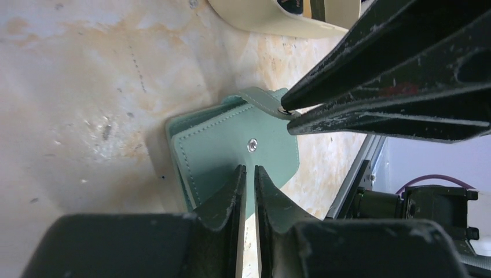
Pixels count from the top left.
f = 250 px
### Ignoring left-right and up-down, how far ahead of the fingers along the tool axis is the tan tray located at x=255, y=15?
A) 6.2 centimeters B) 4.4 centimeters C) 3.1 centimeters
A) 6.2 centimeters

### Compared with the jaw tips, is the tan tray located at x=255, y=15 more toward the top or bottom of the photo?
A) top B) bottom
A) top

